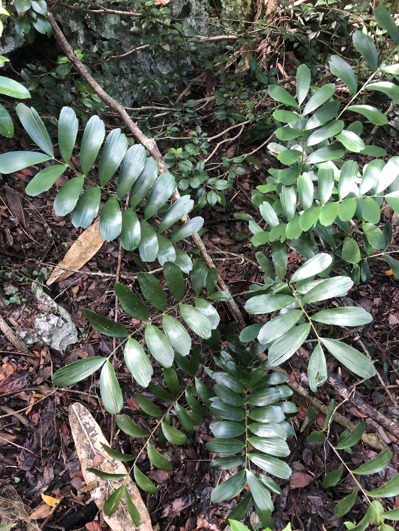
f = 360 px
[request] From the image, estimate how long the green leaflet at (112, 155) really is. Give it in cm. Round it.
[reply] around 11 cm
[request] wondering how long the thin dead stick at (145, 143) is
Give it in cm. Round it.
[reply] around 100 cm
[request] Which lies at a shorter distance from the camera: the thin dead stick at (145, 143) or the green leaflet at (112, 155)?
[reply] the green leaflet
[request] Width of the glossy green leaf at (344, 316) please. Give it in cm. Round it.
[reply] around 3 cm
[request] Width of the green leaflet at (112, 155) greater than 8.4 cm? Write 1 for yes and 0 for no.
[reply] 0
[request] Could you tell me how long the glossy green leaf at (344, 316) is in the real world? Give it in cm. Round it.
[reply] around 10 cm
